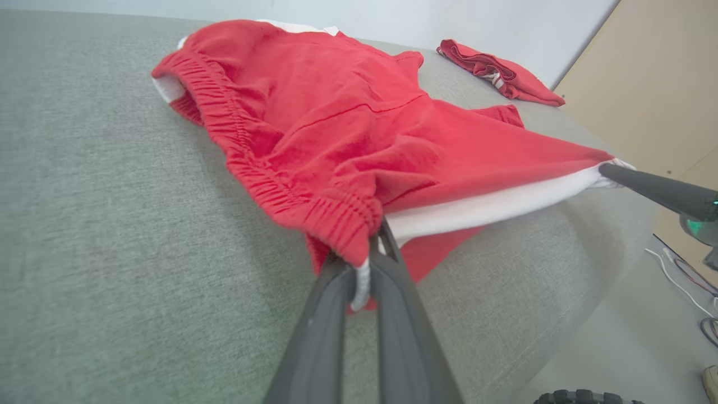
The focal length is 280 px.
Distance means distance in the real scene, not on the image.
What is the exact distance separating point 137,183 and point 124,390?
9.9 cm

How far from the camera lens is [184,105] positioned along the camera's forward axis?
0.570 ft

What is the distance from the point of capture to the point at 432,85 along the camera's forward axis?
1.184 feet

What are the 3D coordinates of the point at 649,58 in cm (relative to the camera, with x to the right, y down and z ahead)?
(100.8, -54.0, 88.0)

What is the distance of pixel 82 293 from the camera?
4.22 inches

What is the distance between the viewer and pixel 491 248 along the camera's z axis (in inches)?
8.06

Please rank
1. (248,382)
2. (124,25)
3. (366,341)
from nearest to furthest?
(248,382) < (366,341) < (124,25)

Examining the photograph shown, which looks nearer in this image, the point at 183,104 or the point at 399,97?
the point at 183,104

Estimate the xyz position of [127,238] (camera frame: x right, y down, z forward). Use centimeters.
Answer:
(-11.0, 1.2, 12.4)

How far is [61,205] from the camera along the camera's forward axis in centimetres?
12.2

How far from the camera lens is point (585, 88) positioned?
107.6 centimetres

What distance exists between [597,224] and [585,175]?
0.306ft

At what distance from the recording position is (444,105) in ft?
0.898

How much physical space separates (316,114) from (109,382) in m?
0.168

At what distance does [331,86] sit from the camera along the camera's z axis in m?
0.220

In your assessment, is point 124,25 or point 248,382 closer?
point 248,382

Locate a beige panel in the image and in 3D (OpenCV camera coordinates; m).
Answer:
(651,79), at (1.028, -0.473, 0.894)

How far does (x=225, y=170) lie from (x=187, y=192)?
26 mm

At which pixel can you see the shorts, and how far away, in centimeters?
(336, 129), 18.2 centimeters
